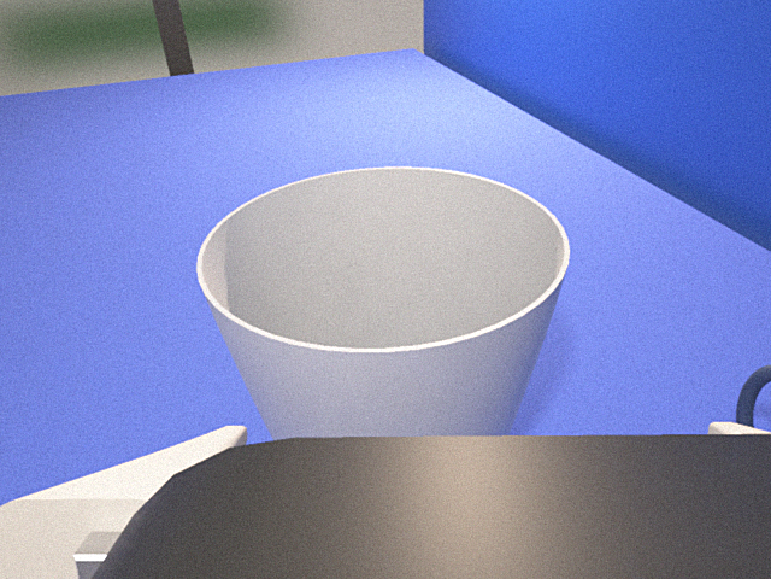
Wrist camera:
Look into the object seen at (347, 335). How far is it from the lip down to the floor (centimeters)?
17

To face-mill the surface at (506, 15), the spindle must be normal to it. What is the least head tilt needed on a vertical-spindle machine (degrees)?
90

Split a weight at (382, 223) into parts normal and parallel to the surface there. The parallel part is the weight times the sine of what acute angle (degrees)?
82

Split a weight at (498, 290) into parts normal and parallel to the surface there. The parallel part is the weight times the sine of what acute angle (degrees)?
81

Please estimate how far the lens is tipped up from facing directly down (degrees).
56

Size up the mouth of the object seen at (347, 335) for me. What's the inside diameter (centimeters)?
21

